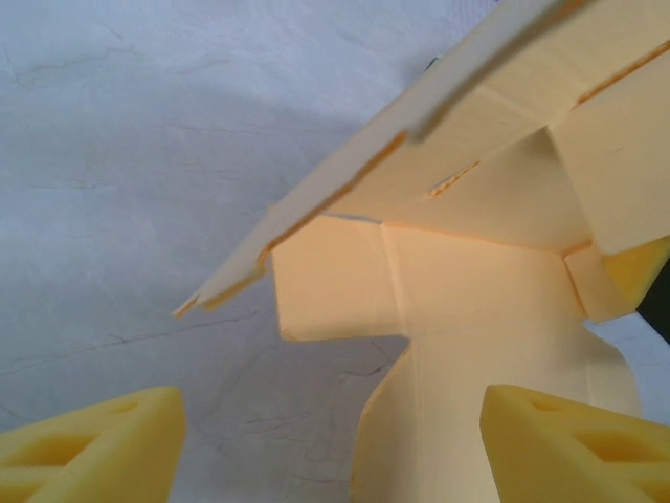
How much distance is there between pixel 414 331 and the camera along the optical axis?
0.428 feet

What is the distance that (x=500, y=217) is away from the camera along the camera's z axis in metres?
0.159

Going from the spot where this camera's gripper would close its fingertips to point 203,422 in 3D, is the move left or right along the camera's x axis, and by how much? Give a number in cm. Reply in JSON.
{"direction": "left", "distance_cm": 5.5}

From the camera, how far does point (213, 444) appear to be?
174mm

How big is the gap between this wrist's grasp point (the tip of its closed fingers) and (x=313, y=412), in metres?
0.113

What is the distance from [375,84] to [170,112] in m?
0.175

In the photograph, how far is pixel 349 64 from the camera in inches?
13.34

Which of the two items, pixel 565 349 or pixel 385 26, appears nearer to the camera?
pixel 565 349

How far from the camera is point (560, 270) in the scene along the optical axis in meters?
0.216

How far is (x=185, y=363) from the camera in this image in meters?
0.184

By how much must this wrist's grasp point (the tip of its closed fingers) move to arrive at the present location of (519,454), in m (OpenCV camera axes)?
(0.035, 0.003, -0.016)

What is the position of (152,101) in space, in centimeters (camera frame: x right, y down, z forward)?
(-10.4, -8.9, 24.1)

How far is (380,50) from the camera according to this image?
36.8 centimetres

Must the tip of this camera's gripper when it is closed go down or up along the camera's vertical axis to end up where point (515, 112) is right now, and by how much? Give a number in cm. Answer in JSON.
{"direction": "up", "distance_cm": 6.7}

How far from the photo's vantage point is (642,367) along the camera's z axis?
321 mm

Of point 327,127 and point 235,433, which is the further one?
point 327,127

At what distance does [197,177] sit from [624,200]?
200mm

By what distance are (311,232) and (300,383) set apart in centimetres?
11.2

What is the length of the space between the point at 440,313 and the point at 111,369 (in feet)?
0.444

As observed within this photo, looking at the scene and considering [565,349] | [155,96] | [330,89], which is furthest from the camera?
[330,89]

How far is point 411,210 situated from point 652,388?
0.310m

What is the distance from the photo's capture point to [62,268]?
0.591ft

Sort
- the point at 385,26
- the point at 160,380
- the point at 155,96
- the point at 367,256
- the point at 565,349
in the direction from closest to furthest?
the point at 367,256, the point at 160,380, the point at 565,349, the point at 155,96, the point at 385,26

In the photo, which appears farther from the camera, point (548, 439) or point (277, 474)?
point (277, 474)

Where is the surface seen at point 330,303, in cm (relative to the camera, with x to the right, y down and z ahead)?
(0.0, 1.3, 11.0)

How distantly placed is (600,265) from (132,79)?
281 millimetres

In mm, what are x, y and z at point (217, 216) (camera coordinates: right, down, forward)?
(-61, -20, 224)
